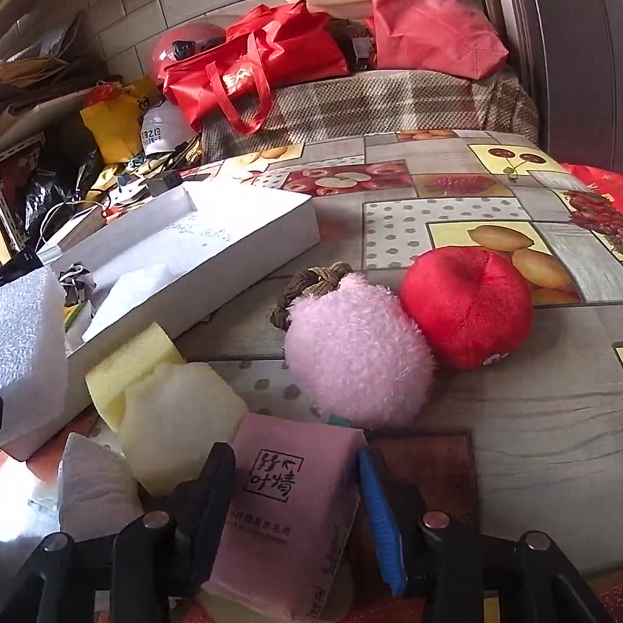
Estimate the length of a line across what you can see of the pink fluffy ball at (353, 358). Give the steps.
Physical span ≈ 5.5 cm
Endpoints: (307, 395), (407, 316)
Span in the image = √((407 - 307)² + (395 - 316)²) = 127 px
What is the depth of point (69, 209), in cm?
88.9
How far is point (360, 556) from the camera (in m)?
0.118
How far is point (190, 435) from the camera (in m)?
0.145
